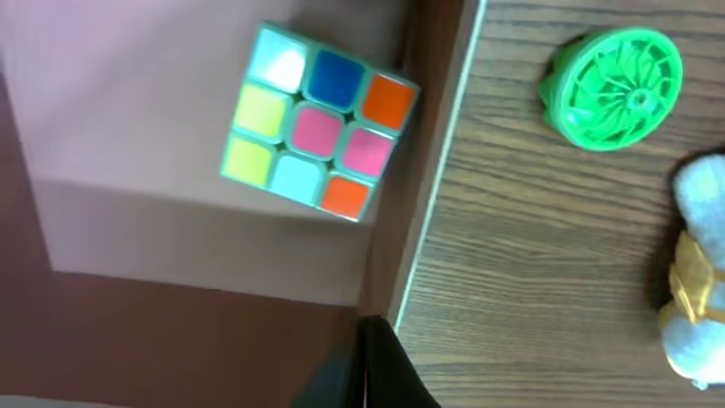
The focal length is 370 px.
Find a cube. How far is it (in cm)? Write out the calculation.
Pixel: (321, 118)
Opposite edges: (239, 98), (394, 150)
Apparent span = sqrt((394 - 239)^2 + (150 - 98)^2) = 163 px
Real span: about 5.6 cm
Distance from the camera = focal length * real span / apparent span = 370 * 5.6 / 163 = 12.7 cm
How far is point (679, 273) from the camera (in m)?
0.200
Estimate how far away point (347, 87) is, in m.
0.123
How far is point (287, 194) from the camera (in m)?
0.139
